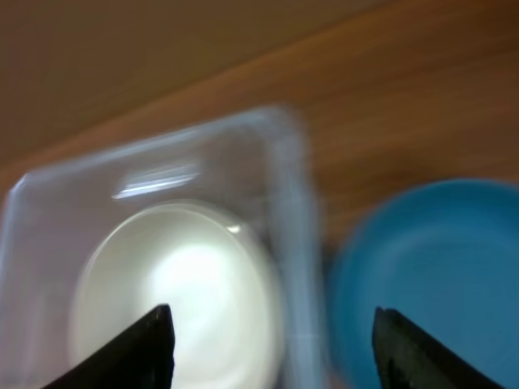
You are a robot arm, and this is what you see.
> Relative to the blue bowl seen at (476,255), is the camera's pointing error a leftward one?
Yes.
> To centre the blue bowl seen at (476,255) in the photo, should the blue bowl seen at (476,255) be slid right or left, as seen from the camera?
Left.
